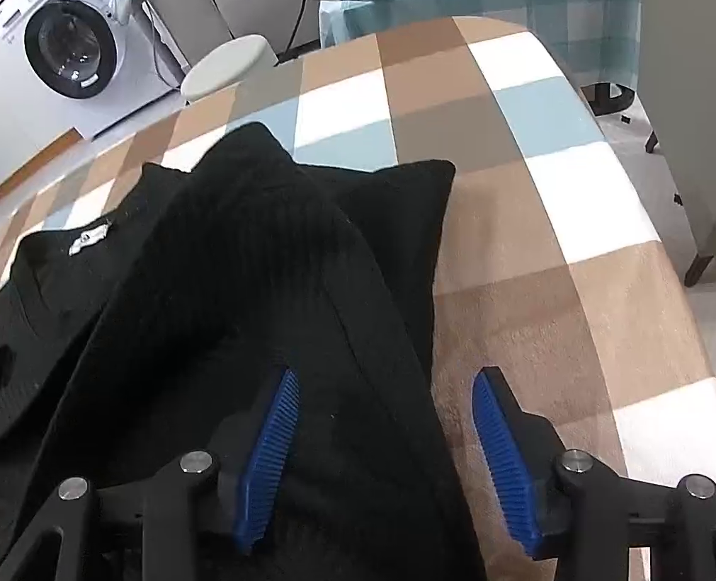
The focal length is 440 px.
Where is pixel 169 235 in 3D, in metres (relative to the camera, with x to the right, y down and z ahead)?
(-0.080, -0.023, 0.171)

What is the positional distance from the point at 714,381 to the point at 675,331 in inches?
1.11

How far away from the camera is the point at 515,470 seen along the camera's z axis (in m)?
0.08

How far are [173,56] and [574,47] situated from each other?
64.83 inches

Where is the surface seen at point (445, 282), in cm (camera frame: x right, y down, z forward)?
(4.0, -0.3, 19.5)

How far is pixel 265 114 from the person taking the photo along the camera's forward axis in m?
0.32

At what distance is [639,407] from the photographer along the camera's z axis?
138 mm

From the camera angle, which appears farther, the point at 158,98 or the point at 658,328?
the point at 158,98

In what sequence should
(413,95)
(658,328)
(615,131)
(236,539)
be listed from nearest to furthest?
(236,539)
(658,328)
(413,95)
(615,131)

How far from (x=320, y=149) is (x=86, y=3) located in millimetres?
1717

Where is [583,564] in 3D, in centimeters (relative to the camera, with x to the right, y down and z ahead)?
(3.3, 4.1, 4.9)

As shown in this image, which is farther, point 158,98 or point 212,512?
point 158,98

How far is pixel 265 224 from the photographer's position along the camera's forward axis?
17.7 centimetres

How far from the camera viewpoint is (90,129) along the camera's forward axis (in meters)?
1.75

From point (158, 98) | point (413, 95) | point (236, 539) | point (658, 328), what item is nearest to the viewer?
point (236, 539)

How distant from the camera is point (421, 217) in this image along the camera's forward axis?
0.20m

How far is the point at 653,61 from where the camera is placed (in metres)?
0.51

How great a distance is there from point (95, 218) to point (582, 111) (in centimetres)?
40.5

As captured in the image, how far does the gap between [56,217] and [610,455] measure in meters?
0.52

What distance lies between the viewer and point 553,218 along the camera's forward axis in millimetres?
191

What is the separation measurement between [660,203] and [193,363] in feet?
2.58

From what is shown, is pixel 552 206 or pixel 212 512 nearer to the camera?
pixel 212 512

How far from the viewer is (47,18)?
1204 millimetres
